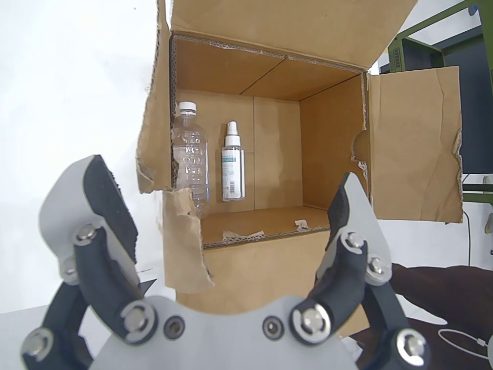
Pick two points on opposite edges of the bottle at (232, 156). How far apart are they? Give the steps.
Physical span ≈ 13.9 cm
Edges: (231, 121), (234, 200)
Span in pixels = √((234 - 231)² + (200 - 121)²) = 79 px
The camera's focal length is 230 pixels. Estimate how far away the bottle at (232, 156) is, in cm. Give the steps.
Depth = focal length × physical span / span in pixels = 230 × 13.9 / 79 = 40.5 cm
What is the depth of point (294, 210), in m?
0.444
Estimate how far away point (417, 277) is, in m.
0.798
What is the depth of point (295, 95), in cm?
45.7
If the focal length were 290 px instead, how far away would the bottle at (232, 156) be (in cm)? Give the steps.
Depth = focal length × physical span / span in pixels = 290 × 13.9 / 79 = 51.0 cm
